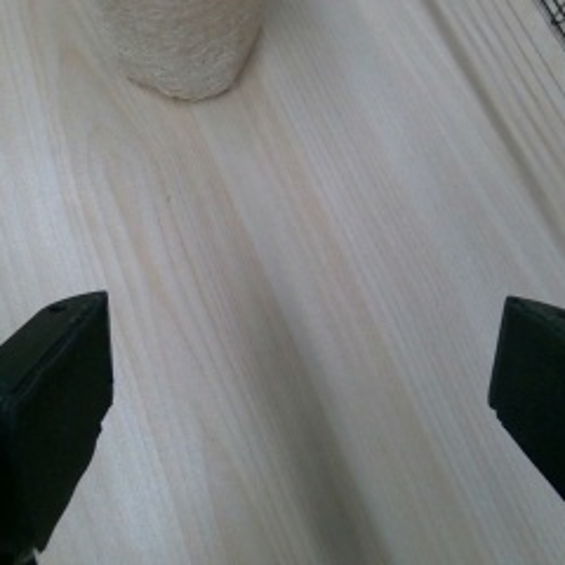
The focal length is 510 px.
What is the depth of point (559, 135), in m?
0.184
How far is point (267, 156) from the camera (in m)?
0.190
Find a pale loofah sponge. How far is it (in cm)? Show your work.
Position in the image: (184, 41)
Edge pixels: (116, 50), (250, 50)
Apparent span = 250 - 116 = 134 px
Actual span: about 4.7 cm
Distance = focal length * actual span / apparent span = 510 * 4.7 / 134 = 17.9 cm
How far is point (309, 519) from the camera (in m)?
0.164
